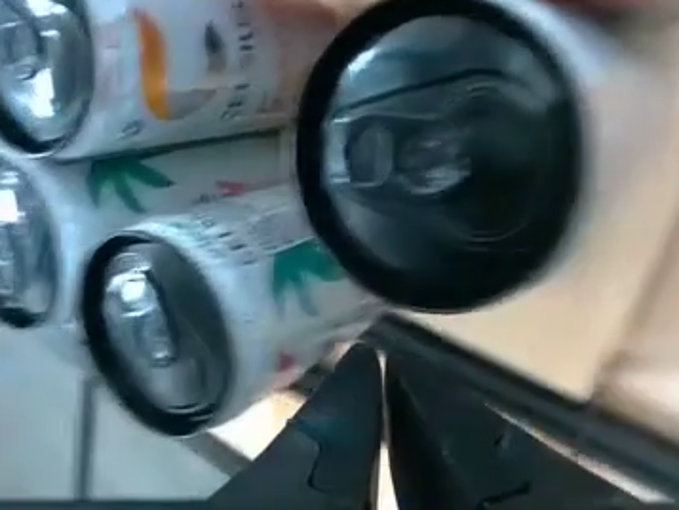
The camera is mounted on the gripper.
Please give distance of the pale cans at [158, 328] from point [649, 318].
Approximately 22.7 cm.
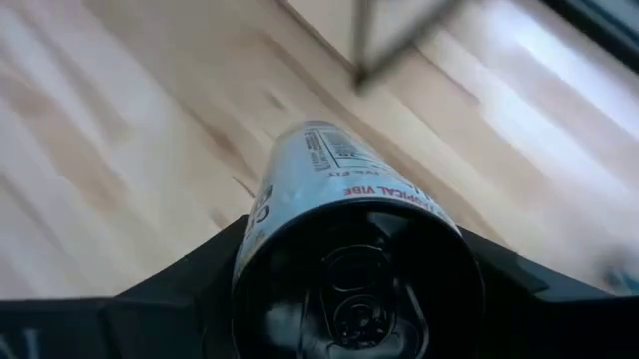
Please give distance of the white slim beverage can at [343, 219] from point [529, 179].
Approximately 31.3 cm.
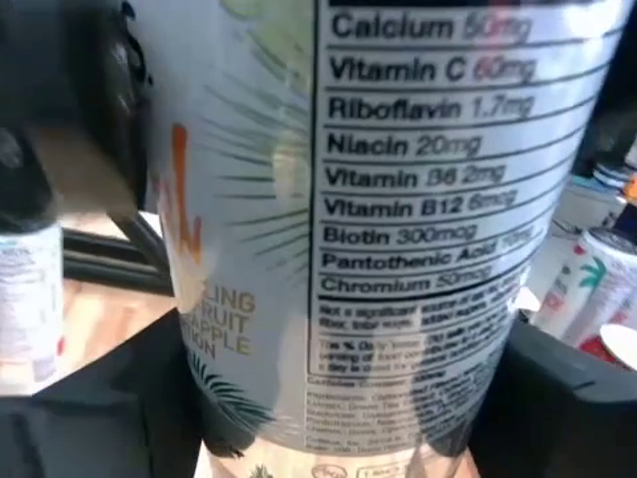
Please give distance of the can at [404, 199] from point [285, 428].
Approximately 3.9 cm.
